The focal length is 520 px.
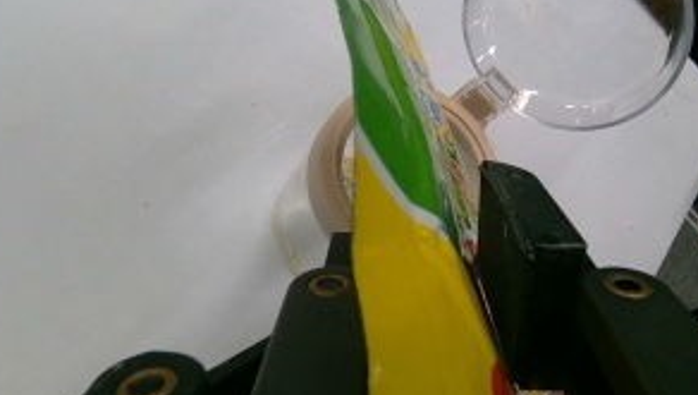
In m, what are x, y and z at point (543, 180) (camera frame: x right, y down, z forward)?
(0.130, -0.011, 0.337)

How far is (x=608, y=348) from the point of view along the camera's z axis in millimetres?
63

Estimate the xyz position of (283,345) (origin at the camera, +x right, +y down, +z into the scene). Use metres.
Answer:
(-0.008, 0.018, 0.065)

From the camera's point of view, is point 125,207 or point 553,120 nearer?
point 553,120

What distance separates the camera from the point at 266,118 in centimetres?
29.1

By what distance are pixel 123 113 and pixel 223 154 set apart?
0.052m

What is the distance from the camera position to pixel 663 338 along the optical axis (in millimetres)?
61

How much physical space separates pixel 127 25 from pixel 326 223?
17.0 centimetres

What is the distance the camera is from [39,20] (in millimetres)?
269

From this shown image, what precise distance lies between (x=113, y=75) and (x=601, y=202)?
0.310 meters

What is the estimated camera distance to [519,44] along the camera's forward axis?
0.641 feet

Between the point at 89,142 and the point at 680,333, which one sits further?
the point at 89,142

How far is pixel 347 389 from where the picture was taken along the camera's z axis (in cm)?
5.7

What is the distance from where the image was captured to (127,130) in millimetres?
267

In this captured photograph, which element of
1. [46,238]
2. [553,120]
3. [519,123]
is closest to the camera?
[553,120]

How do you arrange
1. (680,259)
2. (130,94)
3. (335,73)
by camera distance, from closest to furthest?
(130,94) → (335,73) → (680,259)

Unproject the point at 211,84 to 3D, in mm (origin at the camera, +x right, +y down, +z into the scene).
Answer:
(-73, -60, 287)

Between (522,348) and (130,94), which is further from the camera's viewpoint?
(130,94)

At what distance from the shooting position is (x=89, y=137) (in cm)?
26.1

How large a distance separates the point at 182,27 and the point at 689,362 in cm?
29.0

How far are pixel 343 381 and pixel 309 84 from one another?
0.858 feet

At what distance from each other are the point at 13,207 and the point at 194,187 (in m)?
0.077

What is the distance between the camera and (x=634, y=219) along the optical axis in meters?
0.353
